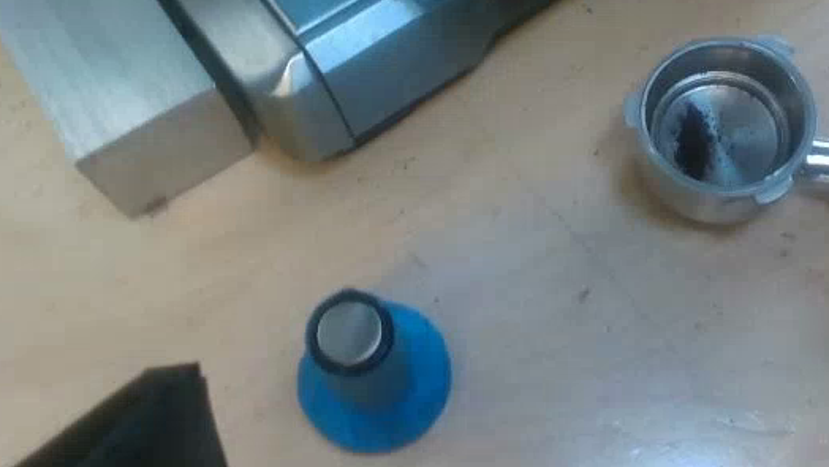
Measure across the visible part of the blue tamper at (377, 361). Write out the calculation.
Actual size ≈ 5.0 cm
Edges: (347, 450), (397, 303)
Size in the image = √((397 - 347)² + (450 - 303)²) = 155 px
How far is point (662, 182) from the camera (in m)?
0.327
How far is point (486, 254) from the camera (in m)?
0.344
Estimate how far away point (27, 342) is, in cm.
33.1
